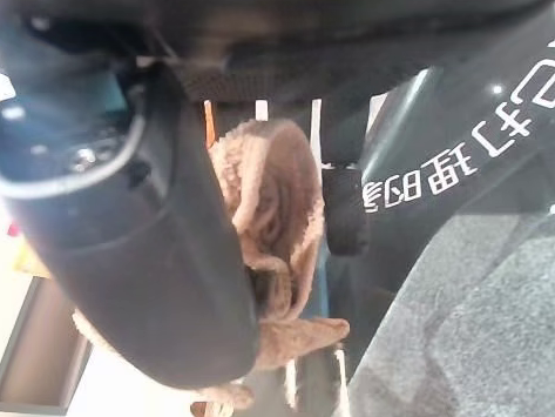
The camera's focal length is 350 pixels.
> Give the depth of the surface at x=383, y=54 relative to the camera. A rough figure will do.
62 mm
> Give the depth of the surface at x=234, y=190 relative to the camera. A rough figure will do.
95 mm
> Give the depth of the surface at x=415, y=182 relative to the camera. A rough figure will do.
237 mm
> Give the depth of the surface at x=313, y=204 relative to the camera. A rough figure will do.
100 mm
> Give the depth of the surface at x=238, y=259 relative to the camera. A rough figure will do.
79 mm
> Give the depth of the surface at x=358, y=25 relative to the camera. A rough figure will do.
54 mm
> The surface at x=234, y=190 to the surface at x=238, y=259, how far? A rough figure will do.
22 mm
> Guess how far the surface at x=273, y=295 is from the lens. A rough figure will do.
92 mm
